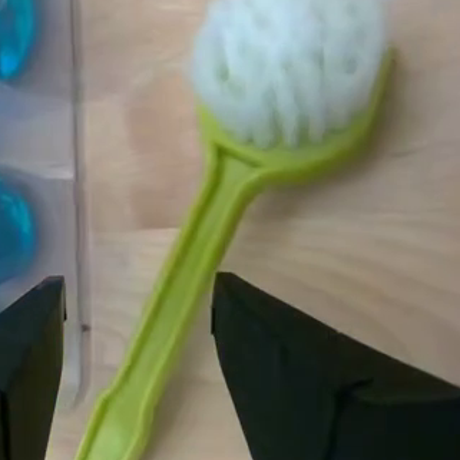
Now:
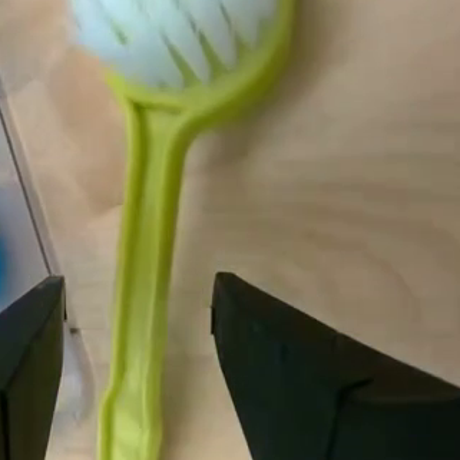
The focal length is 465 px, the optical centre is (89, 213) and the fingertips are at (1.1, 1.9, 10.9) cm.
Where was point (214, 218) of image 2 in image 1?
[248, 262]
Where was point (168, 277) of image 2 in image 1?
[201, 303]
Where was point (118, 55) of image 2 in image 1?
[219, 102]
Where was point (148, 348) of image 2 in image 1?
[161, 362]
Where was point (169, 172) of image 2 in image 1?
[232, 215]
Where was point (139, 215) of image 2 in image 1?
[190, 242]
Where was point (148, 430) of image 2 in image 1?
[137, 433]
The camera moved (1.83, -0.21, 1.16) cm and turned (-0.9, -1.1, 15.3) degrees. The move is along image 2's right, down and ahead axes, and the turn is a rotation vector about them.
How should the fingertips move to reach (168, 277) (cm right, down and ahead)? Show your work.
Same point in image 1: (201, 303)
Lens distortion: small
Corrected for the turn = (201, 303) rotated by (0.9, 1.1, -15.3) degrees = (229, 262)
Disparity in x = 229 − 168 = 61 px
Pixels from centre = 229 − 89 = 140 px
Depth = (focal length × move right − pixels from centre × move ahead) ÷ disparity = (465 × 1.83 − 140 × 1.16) ÷ 61 = (850.95 − 162.4) ÷ 61 = 688.55 ÷ 61 = 11.3 cm
Right of the camera = (x − centre x) × depth ÷ focal length = (168 − 89) × 11.3 ÷ 465 = 1.9 cm
Down from the camera = (y − centre y) × depth ÷ focal length = (277 − 213) × 11.3 ÷ 465 = 1.6 cm
Offset = (right, down, depth) − fingertips = (1.9, 1.6, 11.3) − (1.1, 1.9, 10.9) = (0.8, -0.3, 0.4) cm
Would closing now pinch that exact spot? yes
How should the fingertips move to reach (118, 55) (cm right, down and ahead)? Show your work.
Same point in image 1: (219, 102)
Lens distortion: small
Corrected for the turn = (219, 102) rotated by (0.9, 1.1, -15.3) degrees = (194, 62)
Disparity in x = 194 − 118 = 76 px
Pixels from centre = 194 − 89 = 105 px
Depth = (focal length × move right − pixels from centre × move ahead) ÷ disparity = (465 × 1.83 − 105 × 1.16) ÷ 76 = (850.95 − 121.8) ÷ 76 = 729.15 ÷ 76 = 9.6 cm
Right of the camera = (x − centre x) × depth ÷ focal length = (118 − 89) × 9.6 ÷ 465 = 0.6 cm
Down from the camera = (y − centre y) × depth ÷ focal length = (55 − 213) × 9.6 ÷ 465 = -3.3 cm
Offset = (right, down, depth) − fingertips = (0.6, -3.3, 9.6) − (1.1, 1.9, 10.9) = (-0.5, -5.2, -1.3) cm
Would closing now pinch that exact spot? no
